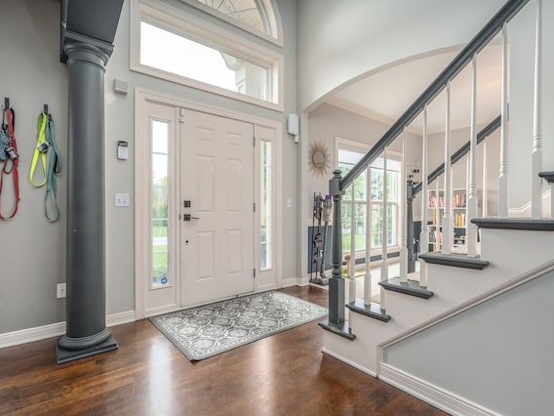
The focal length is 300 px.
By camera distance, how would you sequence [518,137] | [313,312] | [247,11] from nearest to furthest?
1. [518,137]
2. [313,312]
3. [247,11]

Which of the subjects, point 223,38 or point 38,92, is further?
point 223,38

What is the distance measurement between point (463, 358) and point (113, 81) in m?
3.31

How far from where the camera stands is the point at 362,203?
537 cm

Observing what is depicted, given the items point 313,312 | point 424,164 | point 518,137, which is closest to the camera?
point 424,164

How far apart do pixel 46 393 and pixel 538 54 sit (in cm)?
301

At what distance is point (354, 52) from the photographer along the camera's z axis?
3.35m

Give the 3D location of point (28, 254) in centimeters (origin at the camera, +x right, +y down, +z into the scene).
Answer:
(-200, 37, 232)

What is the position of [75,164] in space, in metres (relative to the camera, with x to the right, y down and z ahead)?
(-1.51, -0.32, 2.16)

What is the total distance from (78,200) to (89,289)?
677mm

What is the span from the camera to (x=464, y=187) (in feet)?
19.9

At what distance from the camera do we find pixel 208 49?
3.43m

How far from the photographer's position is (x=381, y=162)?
5.67 m

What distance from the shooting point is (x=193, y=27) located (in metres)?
3.22

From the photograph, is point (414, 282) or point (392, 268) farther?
point (392, 268)

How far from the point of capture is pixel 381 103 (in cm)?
528

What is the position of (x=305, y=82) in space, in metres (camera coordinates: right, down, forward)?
(0.38, -1.68, 4.01)

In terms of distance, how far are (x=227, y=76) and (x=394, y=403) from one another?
349 centimetres

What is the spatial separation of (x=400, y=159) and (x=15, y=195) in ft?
19.9

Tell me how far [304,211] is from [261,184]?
0.76m

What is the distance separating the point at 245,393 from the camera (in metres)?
1.73

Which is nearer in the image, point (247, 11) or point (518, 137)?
point (518, 137)

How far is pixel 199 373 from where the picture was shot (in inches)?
75.3
